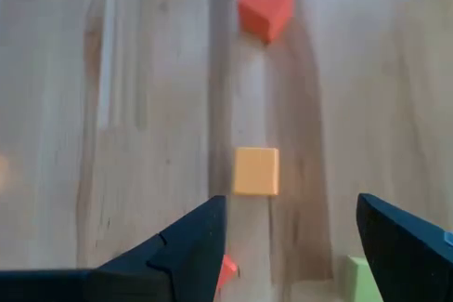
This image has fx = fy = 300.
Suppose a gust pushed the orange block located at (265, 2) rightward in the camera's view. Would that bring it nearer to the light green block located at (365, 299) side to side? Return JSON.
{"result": "yes"}
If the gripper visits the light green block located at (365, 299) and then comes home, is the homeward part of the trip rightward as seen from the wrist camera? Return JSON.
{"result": "no"}
